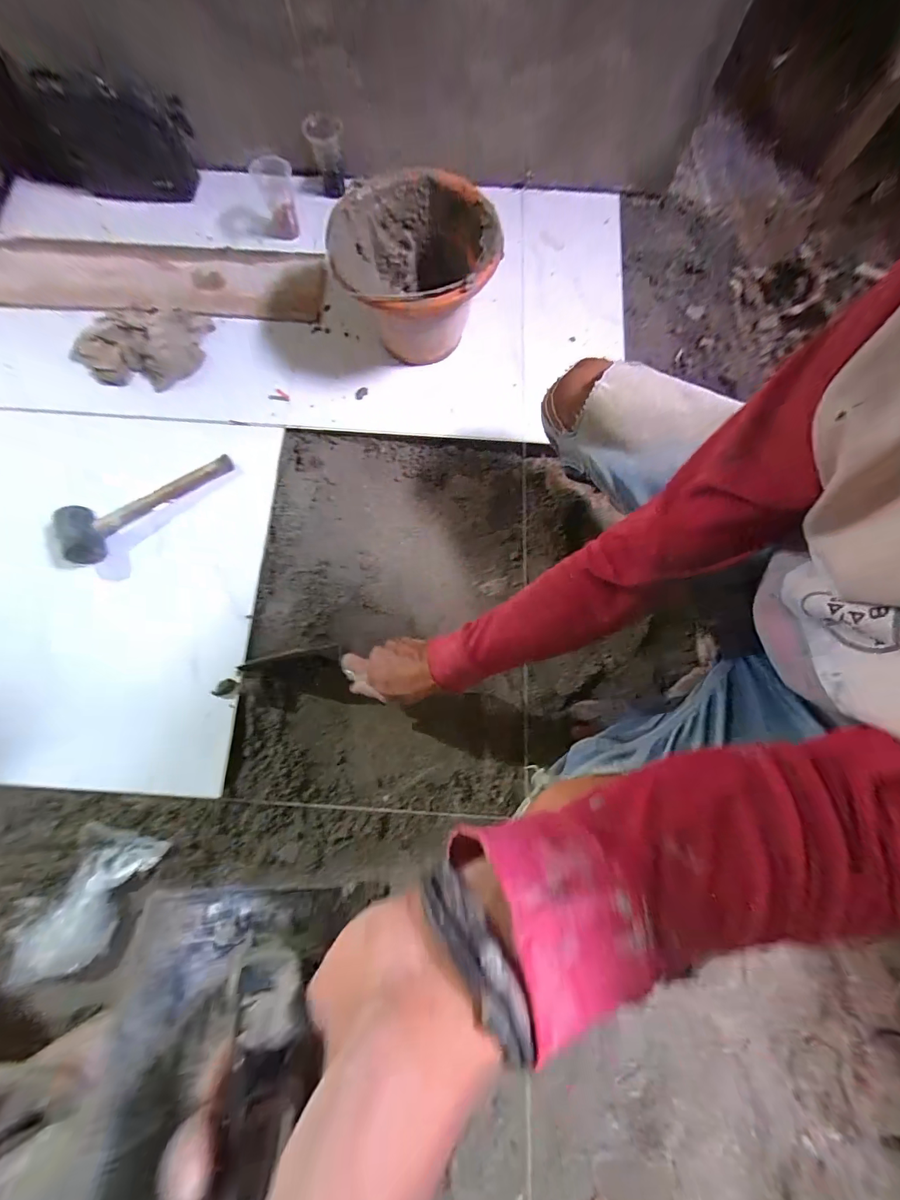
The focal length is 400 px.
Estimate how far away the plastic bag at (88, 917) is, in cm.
54.4
